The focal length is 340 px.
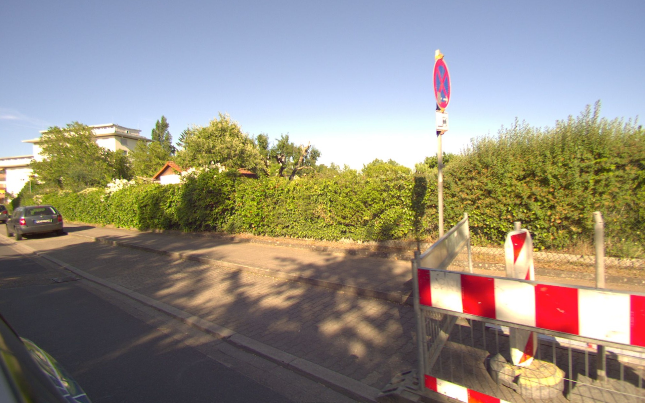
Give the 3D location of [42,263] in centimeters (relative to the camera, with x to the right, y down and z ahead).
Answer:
(-761, 170, 929)

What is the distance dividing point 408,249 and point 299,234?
3057mm

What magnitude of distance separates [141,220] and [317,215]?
9900 millimetres

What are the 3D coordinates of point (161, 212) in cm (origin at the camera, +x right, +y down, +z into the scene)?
(-611, 46, 1310)

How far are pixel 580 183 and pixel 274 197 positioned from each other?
668 cm

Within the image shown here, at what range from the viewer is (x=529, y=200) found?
538 cm

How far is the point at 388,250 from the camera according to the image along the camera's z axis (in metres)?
6.91

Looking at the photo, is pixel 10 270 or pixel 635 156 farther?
pixel 10 270

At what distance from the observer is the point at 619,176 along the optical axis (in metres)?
4.62

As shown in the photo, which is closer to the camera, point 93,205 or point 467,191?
point 467,191

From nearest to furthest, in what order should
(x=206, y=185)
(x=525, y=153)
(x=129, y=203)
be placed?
1. (x=525, y=153)
2. (x=206, y=185)
3. (x=129, y=203)

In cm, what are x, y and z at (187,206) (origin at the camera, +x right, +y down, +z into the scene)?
(-459, 19, 1184)

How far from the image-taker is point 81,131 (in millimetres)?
62089

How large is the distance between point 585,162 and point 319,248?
512 centimetres

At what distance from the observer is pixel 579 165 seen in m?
4.89

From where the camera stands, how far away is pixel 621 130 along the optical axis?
4.67 meters

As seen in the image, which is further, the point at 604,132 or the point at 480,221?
the point at 480,221

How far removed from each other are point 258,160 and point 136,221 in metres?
5.96

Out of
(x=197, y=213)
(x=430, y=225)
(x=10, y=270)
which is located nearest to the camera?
(x=430, y=225)

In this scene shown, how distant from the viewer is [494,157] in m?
5.66

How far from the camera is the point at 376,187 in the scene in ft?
22.9

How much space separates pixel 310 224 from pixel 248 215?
97.3 inches

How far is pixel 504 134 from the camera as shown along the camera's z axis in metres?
5.81
